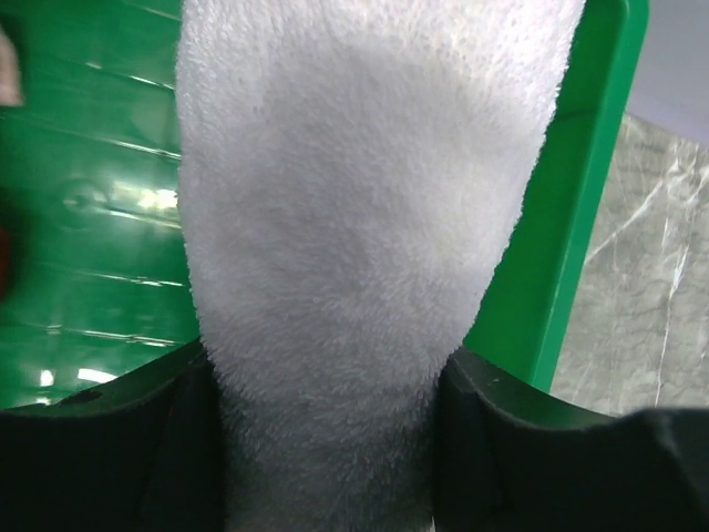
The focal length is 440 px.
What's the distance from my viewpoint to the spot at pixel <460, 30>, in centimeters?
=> Somewhere near 6.0 centimeters.
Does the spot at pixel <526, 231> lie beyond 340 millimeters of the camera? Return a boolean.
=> False
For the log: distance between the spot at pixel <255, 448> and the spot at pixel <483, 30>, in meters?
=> Roughly 0.087 meters.
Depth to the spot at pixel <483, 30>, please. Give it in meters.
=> Maybe 0.060 meters.
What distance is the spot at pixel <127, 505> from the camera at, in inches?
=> The spot at pixel <127, 505> sits about 2.6 inches away.
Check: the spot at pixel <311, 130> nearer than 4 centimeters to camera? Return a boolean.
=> False
